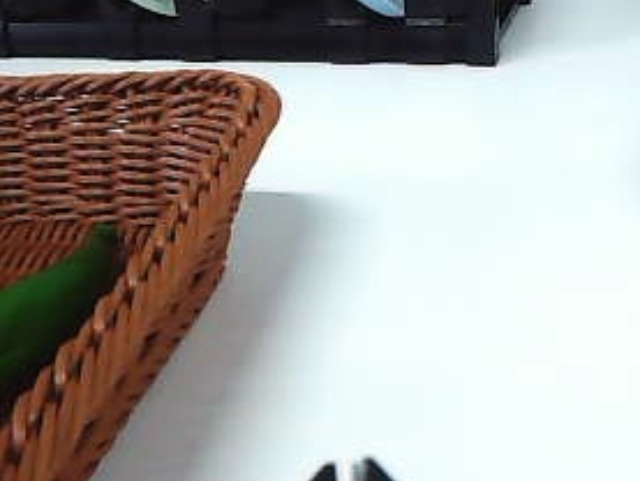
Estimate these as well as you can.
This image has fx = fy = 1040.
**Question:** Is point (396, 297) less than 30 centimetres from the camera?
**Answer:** No

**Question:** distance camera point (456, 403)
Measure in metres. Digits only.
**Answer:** 0.319

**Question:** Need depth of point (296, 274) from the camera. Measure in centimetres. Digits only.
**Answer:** 40.0

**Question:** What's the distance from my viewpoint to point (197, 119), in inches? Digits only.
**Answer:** 15.9

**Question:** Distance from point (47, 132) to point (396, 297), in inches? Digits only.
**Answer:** 6.2

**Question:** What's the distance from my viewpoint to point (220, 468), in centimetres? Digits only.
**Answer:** 30.4

